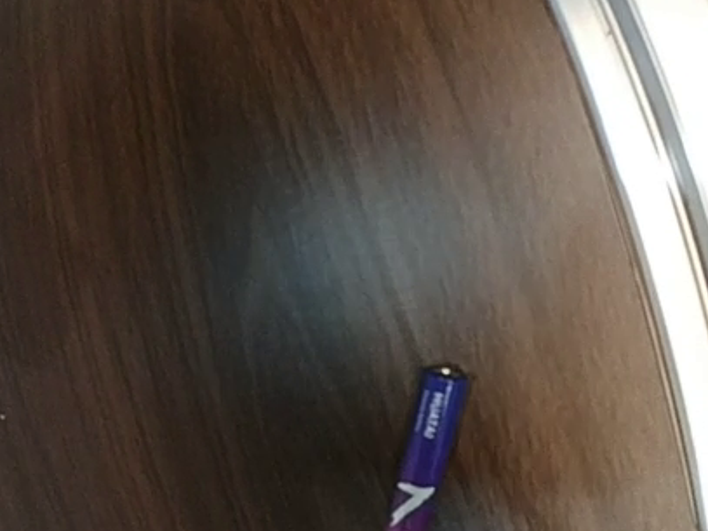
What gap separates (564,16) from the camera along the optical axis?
125 mm

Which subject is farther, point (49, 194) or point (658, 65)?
point (49, 194)

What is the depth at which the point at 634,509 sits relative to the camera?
4.75 inches

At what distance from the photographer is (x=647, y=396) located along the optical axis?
12.0cm

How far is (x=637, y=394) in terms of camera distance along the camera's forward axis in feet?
0.397

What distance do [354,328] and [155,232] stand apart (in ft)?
0.197

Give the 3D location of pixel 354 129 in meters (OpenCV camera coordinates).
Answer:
(0.000, -0.032, 0.138)

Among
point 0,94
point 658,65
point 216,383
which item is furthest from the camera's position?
point 0,94

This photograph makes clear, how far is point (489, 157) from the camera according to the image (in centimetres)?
13.0

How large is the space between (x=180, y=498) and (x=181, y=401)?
29mm

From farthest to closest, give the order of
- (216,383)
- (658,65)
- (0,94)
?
(0,94), (216,383), (658,65)

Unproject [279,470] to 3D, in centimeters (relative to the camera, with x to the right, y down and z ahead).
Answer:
(-2.0, 5.2, 14.3)

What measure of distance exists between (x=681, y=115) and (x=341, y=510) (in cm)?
12.7

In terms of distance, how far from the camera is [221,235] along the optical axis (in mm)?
147

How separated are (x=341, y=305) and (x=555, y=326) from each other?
5.0 centimetres

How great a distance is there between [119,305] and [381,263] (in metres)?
0.075

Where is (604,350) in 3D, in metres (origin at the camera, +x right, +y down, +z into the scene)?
(0.056, 0.019, 0.123)

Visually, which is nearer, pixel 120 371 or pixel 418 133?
pixel 418 133

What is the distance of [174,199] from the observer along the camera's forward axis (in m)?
0.150

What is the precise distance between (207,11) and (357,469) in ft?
0.417

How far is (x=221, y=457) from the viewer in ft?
0.482

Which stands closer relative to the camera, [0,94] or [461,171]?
[461,171]

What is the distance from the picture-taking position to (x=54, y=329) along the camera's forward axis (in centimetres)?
16.1
